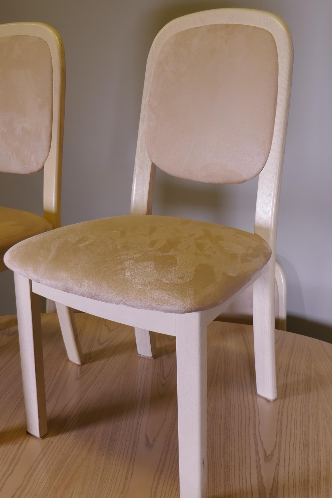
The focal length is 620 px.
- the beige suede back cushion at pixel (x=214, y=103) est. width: 1.0 ft.
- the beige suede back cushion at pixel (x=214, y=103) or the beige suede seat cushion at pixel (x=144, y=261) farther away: The beige suede back cushion.
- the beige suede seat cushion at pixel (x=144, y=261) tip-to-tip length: 1.7 ft.
